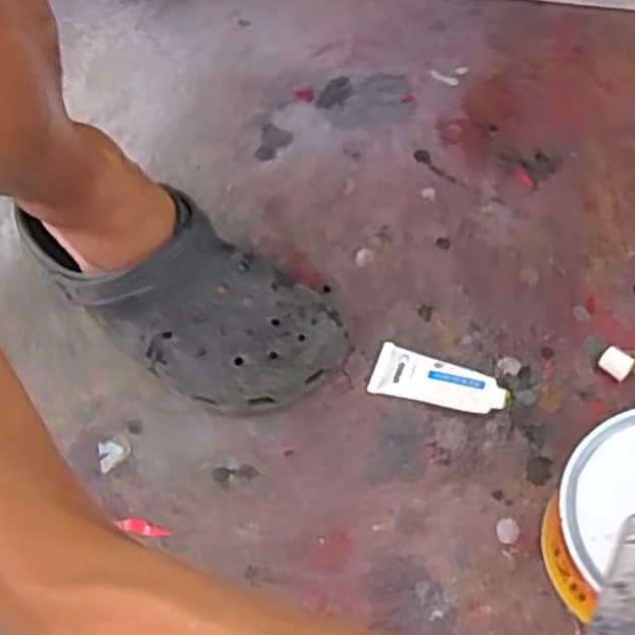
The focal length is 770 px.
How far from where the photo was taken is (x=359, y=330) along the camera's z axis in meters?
0.570

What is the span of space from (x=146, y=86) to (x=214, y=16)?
0.355ft

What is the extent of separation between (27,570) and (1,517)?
0.019 meters

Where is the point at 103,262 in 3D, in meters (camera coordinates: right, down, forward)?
(-0.142, -0.037, 0.525)

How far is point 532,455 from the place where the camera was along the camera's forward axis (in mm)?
510

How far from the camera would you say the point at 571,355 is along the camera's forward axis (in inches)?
21.36

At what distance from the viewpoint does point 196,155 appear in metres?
0.660

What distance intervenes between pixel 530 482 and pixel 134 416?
0.275m

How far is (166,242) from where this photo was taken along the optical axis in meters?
0.517

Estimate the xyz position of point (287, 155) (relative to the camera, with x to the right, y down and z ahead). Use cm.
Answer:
(-2.4, -13.7, 65.7)

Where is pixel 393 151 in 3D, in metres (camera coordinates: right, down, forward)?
(0.065, -0.142, 0.659)

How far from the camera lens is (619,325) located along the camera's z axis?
1.814 feet

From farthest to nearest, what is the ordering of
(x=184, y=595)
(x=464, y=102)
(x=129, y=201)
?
(x=464, y=102) → (x=129, y=201) → (x=184, y=595)

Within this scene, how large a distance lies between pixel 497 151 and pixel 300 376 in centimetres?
27.4

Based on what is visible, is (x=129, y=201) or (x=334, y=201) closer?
(x=129, y=201)

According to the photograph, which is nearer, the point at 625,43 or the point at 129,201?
the point at 129,201

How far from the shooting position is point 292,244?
0.613 metres

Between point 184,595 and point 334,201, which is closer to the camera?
point 184,595

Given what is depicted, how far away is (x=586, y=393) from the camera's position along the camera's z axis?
52.8cm

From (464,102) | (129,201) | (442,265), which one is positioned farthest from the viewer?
(464,102)

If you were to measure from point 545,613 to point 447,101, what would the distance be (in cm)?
43.2

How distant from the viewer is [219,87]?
69.7 cm

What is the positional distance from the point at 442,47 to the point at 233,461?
16.81 inches
